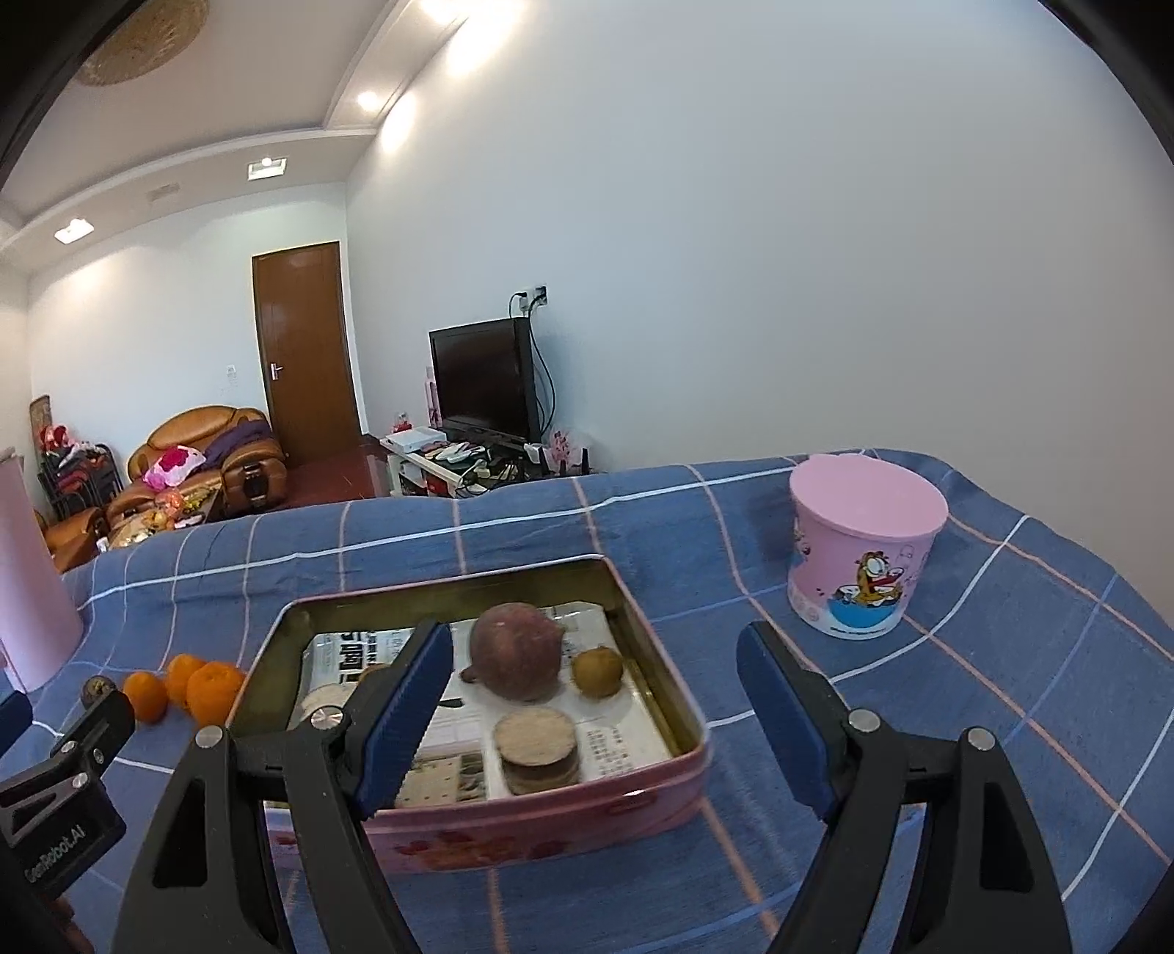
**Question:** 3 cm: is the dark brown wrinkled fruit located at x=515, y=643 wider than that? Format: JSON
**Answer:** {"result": true}

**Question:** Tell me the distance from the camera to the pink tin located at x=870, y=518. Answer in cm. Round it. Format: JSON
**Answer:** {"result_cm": 21}

